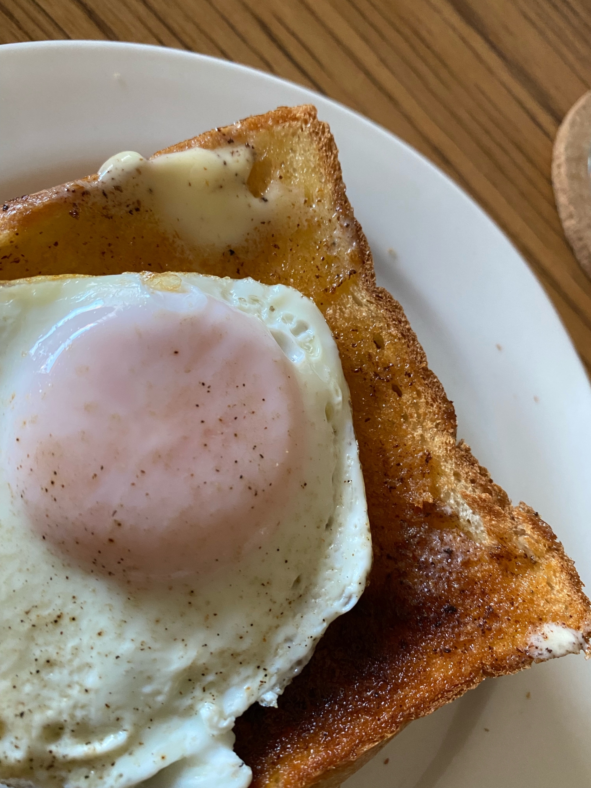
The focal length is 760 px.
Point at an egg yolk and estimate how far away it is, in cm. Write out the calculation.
Pixel: (157, 438)
Opposite edges: (12, 476), (301, 400)
Size in the image = √((301 - 12)² + (476 - 400)²) = 299 px
True size ≈ 4.0 cm
Depth = focal length · true size / size in the image = 760 · 4.0 / 299 = 10.2 cm
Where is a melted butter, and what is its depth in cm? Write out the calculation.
Pixel: (196, 191)
Opposite edges: (100, 168), (276, 210)
Size in the image = √((276 - 100)² + (210 - 168)²) = 181 px
True size ≈ 2.9 cm
Depth = focal length · true size / size in the image = 760 · 2.9 / 181 = 12.2 cm
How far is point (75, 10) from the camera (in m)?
0.146
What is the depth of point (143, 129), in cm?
14.1
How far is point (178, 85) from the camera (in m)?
0.140
